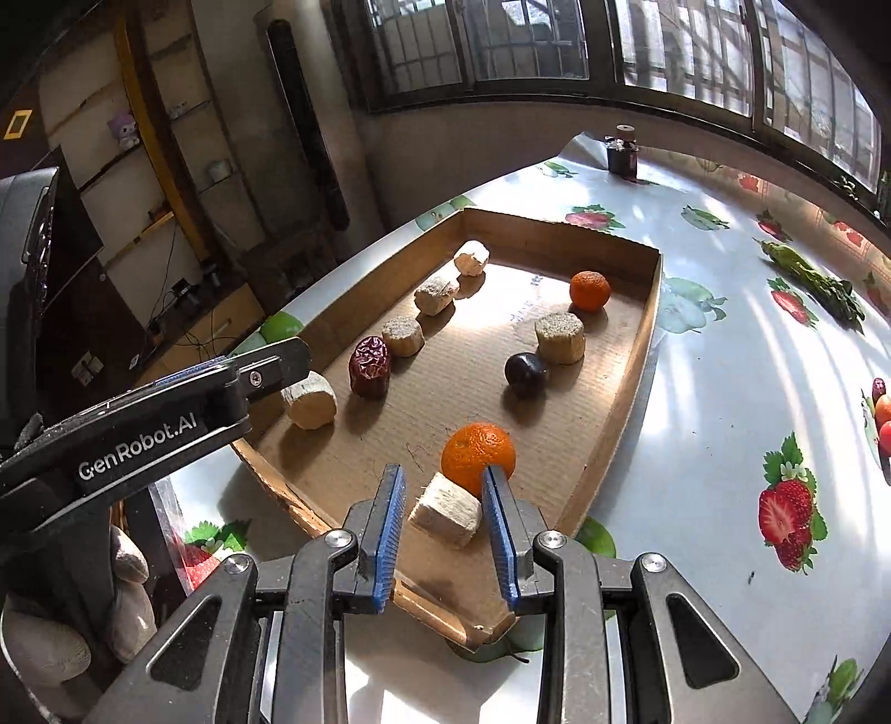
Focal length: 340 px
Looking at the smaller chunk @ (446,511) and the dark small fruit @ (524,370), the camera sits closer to the smaller chunk.
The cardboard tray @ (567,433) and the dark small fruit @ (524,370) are 1.7 inches apart.
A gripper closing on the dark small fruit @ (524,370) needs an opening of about 0.9 inches.
